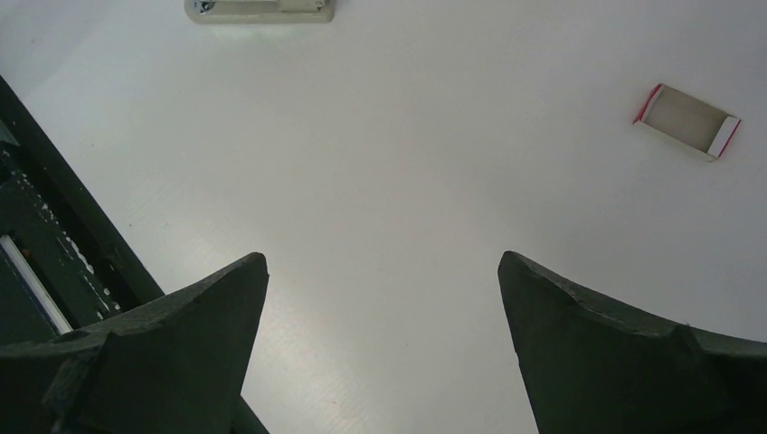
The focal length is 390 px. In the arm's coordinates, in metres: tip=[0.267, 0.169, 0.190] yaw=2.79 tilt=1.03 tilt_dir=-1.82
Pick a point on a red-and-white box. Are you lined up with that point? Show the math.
Red-and-white box: at (675, 113)
Where the gripper would land if lowered straight down: (416, 266)
Error right in the picture ≈ 0.215 m
Error up in the picture ≈ 0.126 m
Picture right, in the arm's axes = (cos(yaw), sin(yaw)) = (cos(2.79), sin(2.79)) = (-0.939, 0.344)
Picture up, in the arm's axes = (-sin(yaw), cos(yaw)) = (-0.344, -0.939)
Move = error right × picture right + error up × picture up = 0.215 × (-0.939, 0.344) + 0.126 × (-0.344, -0.939) = (-0.245, -0.044) m
Goal = tip + move = (0.267, 0.169) + (-0.245, -0.044) = (0.022, 0.125) m
Length of the move = √((-0.245)² + (-0.044)²) = 0.249 m
Lined up (within 0.02 m)? 0.249 ≥ 0.02, so no
